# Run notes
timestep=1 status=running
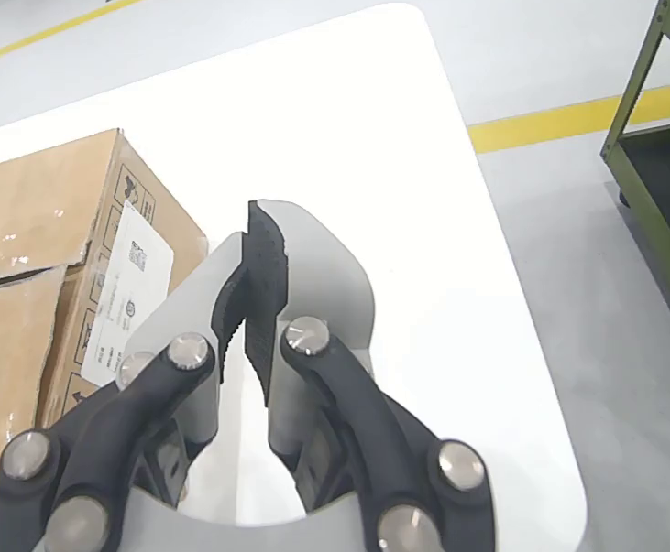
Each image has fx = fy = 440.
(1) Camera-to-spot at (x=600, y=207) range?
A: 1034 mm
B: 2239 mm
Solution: A
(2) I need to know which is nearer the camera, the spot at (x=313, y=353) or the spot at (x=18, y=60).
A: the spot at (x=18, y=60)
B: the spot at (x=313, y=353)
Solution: B
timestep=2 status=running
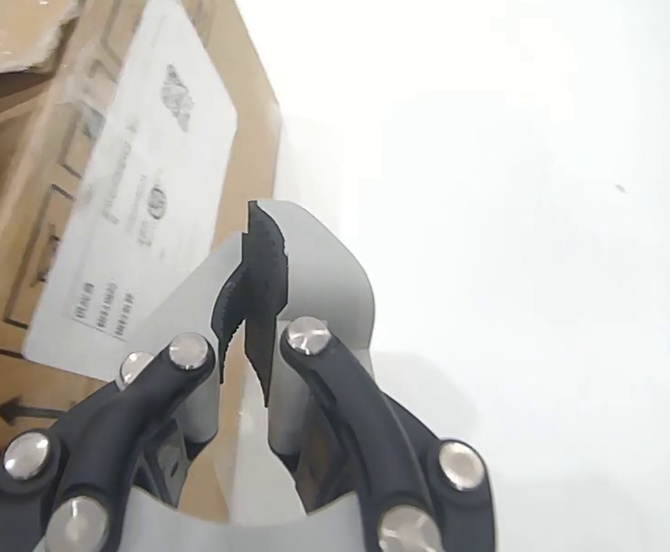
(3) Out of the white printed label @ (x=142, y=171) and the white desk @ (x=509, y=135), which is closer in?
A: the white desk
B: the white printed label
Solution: B
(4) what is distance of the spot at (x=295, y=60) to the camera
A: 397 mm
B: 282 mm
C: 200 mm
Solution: B
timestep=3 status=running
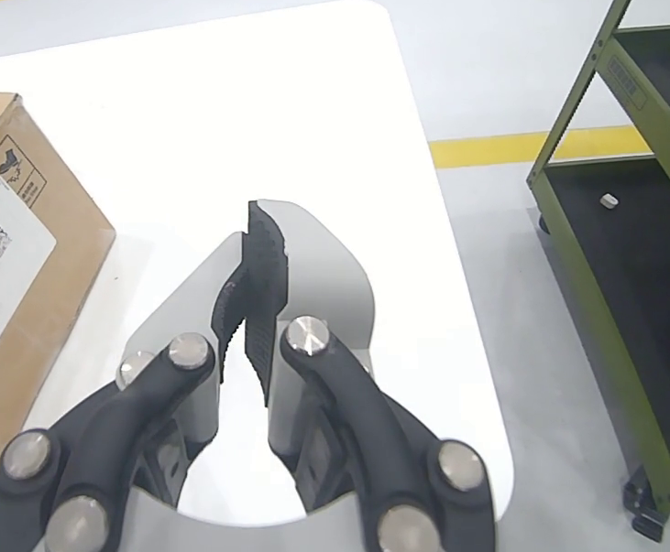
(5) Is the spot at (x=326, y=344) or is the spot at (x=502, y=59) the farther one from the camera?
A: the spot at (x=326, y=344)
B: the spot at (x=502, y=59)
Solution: B
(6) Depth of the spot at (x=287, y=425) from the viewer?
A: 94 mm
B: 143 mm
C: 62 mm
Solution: A
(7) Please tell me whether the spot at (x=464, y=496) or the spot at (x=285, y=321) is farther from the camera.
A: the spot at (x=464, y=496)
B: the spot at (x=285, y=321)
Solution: B
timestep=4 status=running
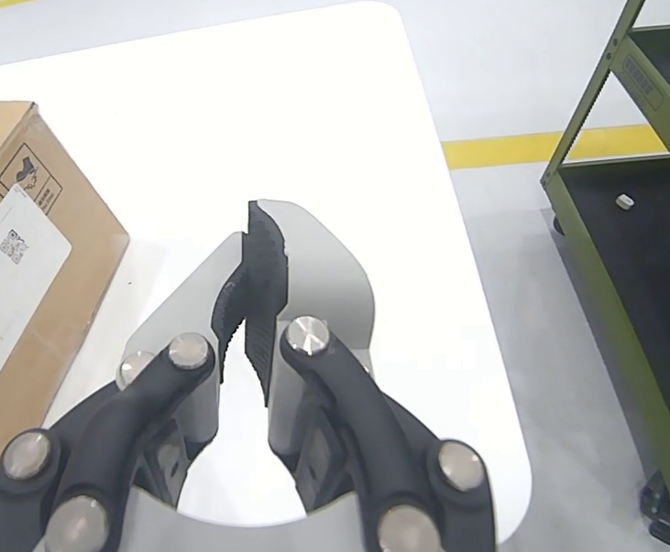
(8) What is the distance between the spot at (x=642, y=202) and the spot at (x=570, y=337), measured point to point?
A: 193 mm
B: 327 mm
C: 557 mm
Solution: B
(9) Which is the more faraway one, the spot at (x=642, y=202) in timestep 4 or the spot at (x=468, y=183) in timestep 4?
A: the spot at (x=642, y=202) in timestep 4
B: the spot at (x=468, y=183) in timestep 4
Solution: B
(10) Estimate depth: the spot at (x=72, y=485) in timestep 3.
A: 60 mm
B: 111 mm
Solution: A
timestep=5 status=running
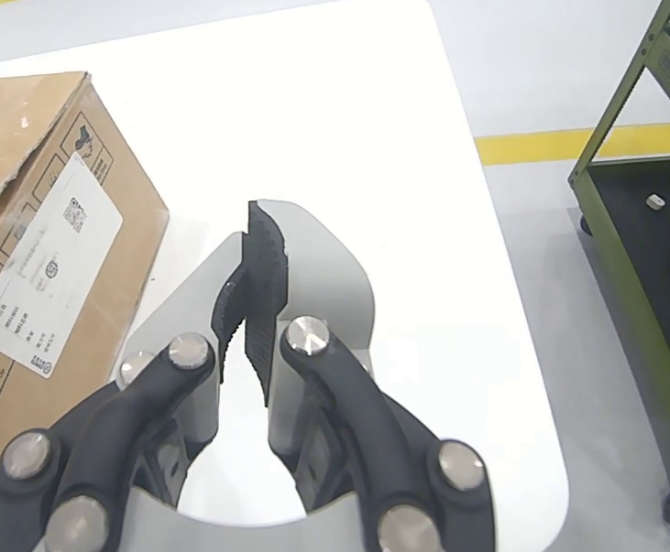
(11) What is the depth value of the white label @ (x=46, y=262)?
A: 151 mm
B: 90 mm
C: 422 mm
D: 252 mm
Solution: D
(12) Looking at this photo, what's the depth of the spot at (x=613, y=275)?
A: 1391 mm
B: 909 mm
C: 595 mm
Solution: B
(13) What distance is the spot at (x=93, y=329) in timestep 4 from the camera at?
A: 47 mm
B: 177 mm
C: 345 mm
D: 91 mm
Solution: C
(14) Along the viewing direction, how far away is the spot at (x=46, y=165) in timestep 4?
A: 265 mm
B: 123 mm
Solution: A
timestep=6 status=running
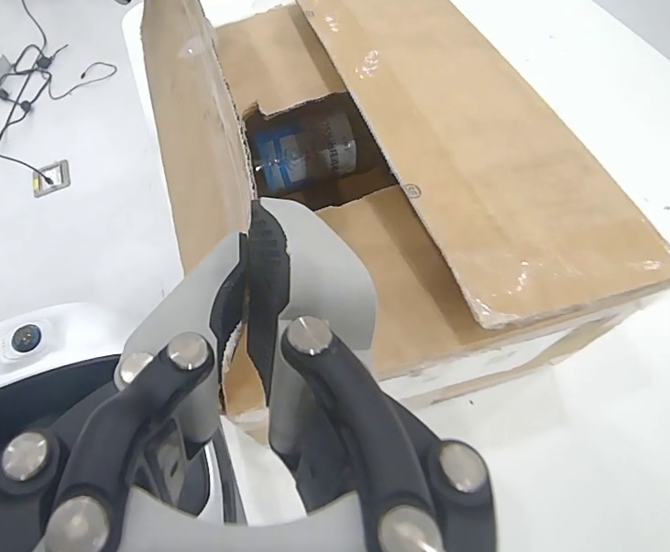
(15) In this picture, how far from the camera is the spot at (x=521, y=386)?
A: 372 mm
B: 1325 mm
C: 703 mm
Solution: A
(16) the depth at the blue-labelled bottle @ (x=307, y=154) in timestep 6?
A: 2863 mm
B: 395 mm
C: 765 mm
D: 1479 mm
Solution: B
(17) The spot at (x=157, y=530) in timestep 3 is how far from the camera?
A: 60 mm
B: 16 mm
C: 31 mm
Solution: A
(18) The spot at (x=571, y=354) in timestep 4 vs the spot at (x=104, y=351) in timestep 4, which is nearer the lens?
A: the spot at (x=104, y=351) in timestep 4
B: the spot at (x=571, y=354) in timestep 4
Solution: A
